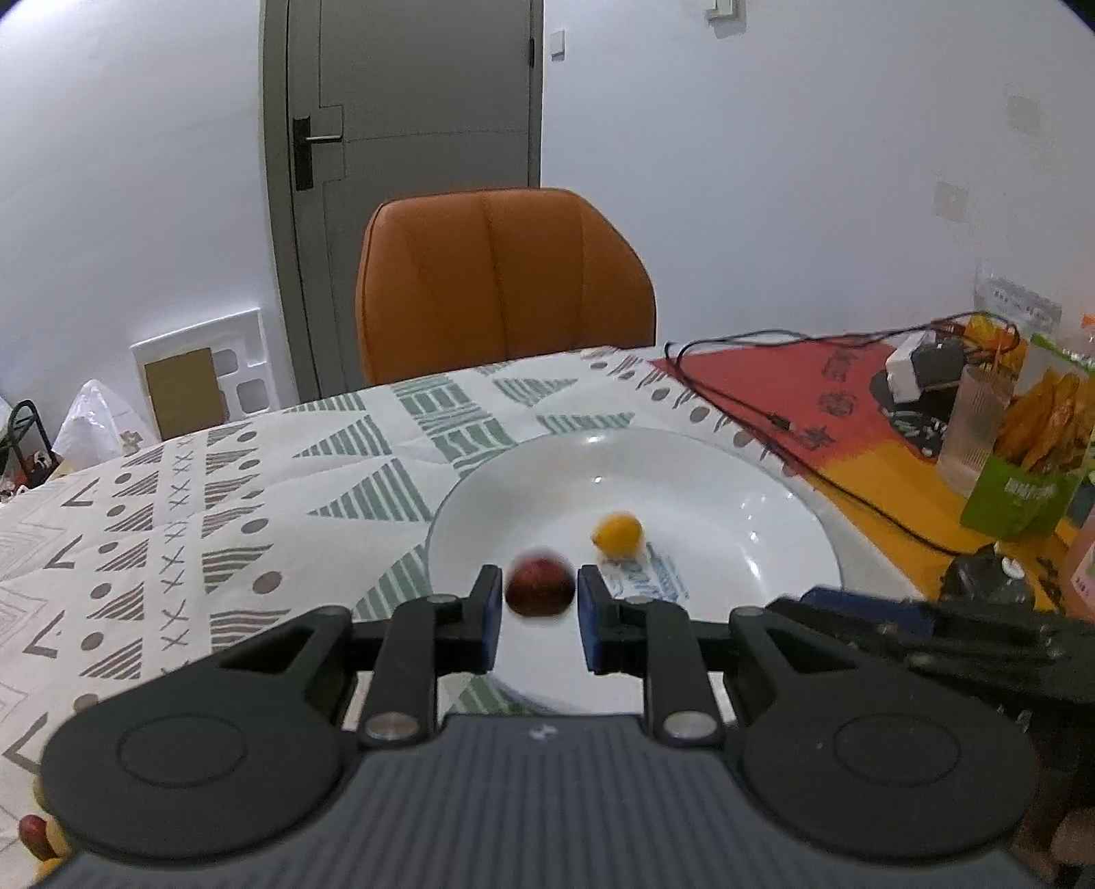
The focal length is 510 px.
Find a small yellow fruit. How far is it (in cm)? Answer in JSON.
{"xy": [619, 533], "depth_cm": 26.8}
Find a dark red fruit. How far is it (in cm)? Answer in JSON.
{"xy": [539, 586], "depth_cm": 14.4}
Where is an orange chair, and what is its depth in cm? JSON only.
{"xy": [502, 282], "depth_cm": 74.0}
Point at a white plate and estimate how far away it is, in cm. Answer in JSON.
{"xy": [751, 500], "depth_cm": 28.2}
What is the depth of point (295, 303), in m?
1.416
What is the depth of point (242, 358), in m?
1.391
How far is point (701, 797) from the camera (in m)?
0.045
